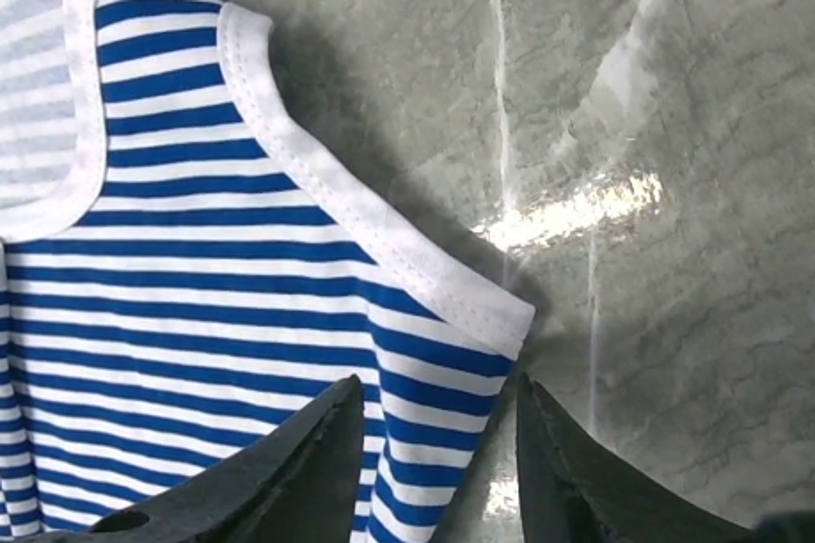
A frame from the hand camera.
Q1. How much lateral travel brings the tool tip in line with the striped cloth located at column 79, row 364?
[A] 12.6 centimetres to the left
[B] 12.6 centimetres to the right
A1. A

Q2. Is the neckline located at column 47, row 217 left or right of the gripper, and by how much?
[A] 13.5 centimetres to the right
[B] 13.5 centimetres to the left
A2. B

Q3. How far away along the pointing direction is the striped cloth located at column 79, row 364 from the gripper fingertips?
[A] 3.0 centimetres
[B] 5.6 centimetres
A3. B

Q4. Along the approach direction, how far is the neckline located at column 47, row 217 past the fingertips?
[A] 9.1 centimetres
[B] 13.3 centimetres
A4. A

